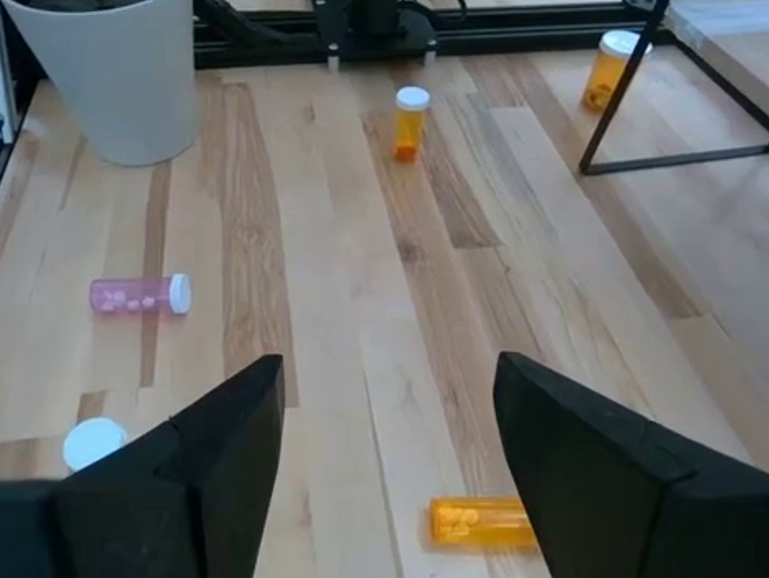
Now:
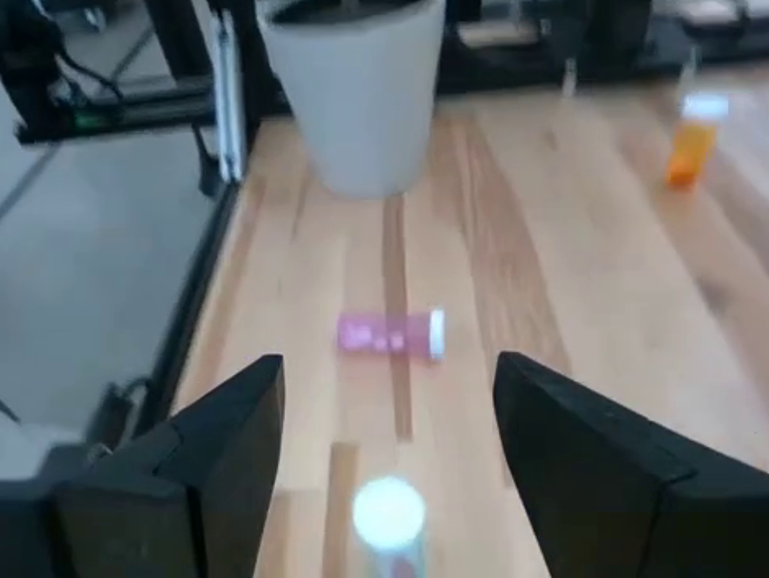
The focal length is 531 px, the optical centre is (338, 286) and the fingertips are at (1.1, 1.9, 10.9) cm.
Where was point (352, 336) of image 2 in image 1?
[108, 299]
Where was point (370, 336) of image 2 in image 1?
[125, 298]
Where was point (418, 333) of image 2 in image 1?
[165, 293]
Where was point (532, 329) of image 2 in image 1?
[265, 285]
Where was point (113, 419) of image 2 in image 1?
out of view
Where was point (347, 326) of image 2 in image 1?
[104, 290]
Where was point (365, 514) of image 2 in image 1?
[75, 448]
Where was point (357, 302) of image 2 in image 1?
[115, 268]
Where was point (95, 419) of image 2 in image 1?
out of view
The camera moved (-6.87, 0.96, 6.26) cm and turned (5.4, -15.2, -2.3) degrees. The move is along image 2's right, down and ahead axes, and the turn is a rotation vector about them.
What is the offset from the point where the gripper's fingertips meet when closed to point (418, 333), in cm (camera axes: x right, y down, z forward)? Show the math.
Same point in image 1: (165, 293)
Lens distortion: small
With the camera's turn undone = (165, 293) rotated by (-5.4, 15.2, 2.3) degrees = (310, 338)
Disparity in x = 310 - 418 = -108 px
Pixels from centre = 310 - 338 = -28 px
Depth = (focal length * move right - pixels from centre * move ahead) / disparity = (531 * (-6.87) - (-28) * 6.26) / (-108) = (-3647.97 - (-175.28)) / (-108) = -3472.69 / (-108) = 32.2 cm
Right of the camera = (x - centre x) * depth / focal length = (418 - 338) * 32.2 / 531 = 4.9 cm
Down from the camera = (y - centre y) * depth / focal length = (333 - 286) * 32.2 / 531 = 2.9 cm
Offset = (right, down, depth) - fingertips = (4.9, 2.9, 32.2) - (1.1, 1.9, 10.9) = (3.8, 1.0, 21.3) cm
Would closing now pinch that exact spot? no
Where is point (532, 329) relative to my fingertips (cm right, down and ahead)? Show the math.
Same point in image 1: (265, 285)
Lens distortion: small
With the camera's turn undone = (265, 285) rotated by (-5.4, 15.2, 2.3) degrees = (406, 335)
Disparity in x = 406 - 532 = -126 px
Pixels from centre = 406 - 338 = 68 px
Depth = (focal length * move right - pixels from centre * move ahead) / disparity = (531 * (-6.87) - 68 * 6.26) / (-126) = (-3647.97 - 425.68) / (-126) = -4073.65 / (-126) = 32.3 cm
Right of the camera = (x - centre x) * depth / focal length = (532 - 338) * 32.3 / 531 = 11.8 cm
Down from the camera = (y - centre y) * depth / focal length = (329 - 286) * 32.3 / 531 = 2.6 cm
Offset = (right, down, depth) - fingertips = (11.8, 2.6, 32.3) - (1.1, 1.9, 10.9) = (10.7, 0.7, 21.4) cm
Would closing now pinch that exact spot? no
